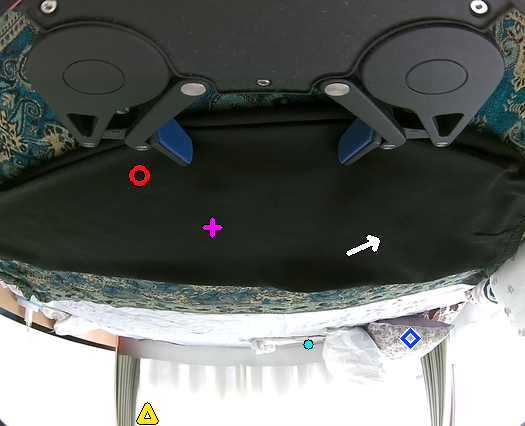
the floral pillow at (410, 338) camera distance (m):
0.820
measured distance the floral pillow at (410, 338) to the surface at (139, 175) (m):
1.118
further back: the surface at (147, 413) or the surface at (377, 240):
surface at (147, 413)
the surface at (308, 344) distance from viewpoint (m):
1.382
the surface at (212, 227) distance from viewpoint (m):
0.206
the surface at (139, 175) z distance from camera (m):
0.155
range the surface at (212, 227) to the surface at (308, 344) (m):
1.443
